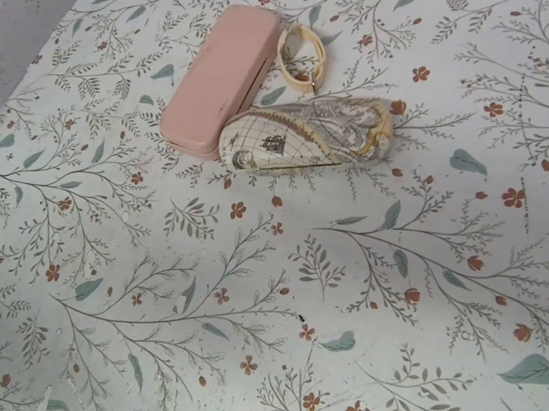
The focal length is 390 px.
- the pink case at (232, 62) aperture needed: 2.9 inches.
- the pink case at (232, 62) longest visible dimension: 6.6 inches.
- the pink case at (232, 62) camera depth: 15.8 inches.
